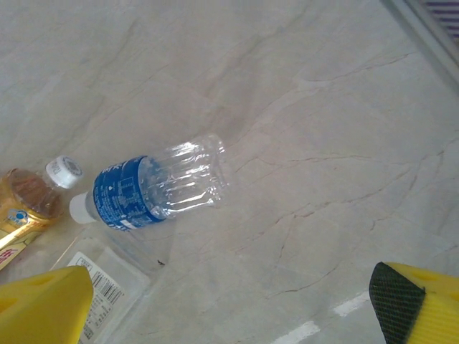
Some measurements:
1. For a two-finger grasp, how wide is the blue-labelled bottle?
(1) 0.04 m
(2) 0.06 m
(2) 0.06 m
2. Actual length of the blue-labelled bottle, please.
(1) 0.04 m
(2) 0.08 m
(3) 0.16 m
(4) 0.31 m
(3) 0.16 m
3. the blue-labelled bottle vs the white barcode label near 109,292, which is further away
(1) the blue-labelled bottle
(2) the white barcode label
(2) the white barcode label
